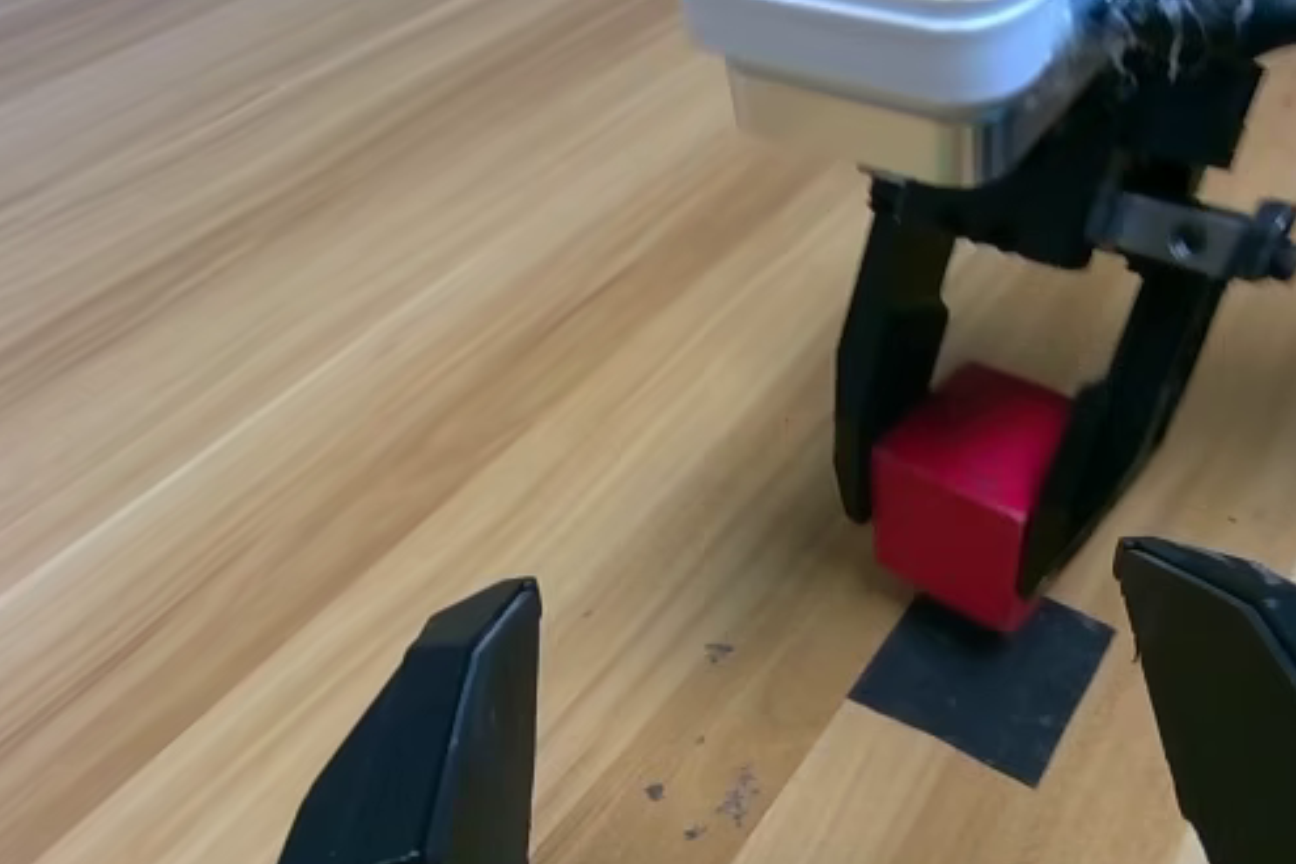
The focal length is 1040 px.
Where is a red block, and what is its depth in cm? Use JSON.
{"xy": [967, 493], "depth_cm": 22.7}
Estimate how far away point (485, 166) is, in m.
0.439
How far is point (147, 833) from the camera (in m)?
0.240
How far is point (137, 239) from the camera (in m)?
0.416
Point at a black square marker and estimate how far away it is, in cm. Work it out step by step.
Location: (998, 679)
Endpoints: (897, 623), (1074, 708)
Apparent span = √((1074 - 897)² + (708 - 623)²) = 196 px
Physical span ≈ 4.8 cm
Depth = focal length · physical span / apparent span = 1040 · 4.8 / 196 = 25.5 cm
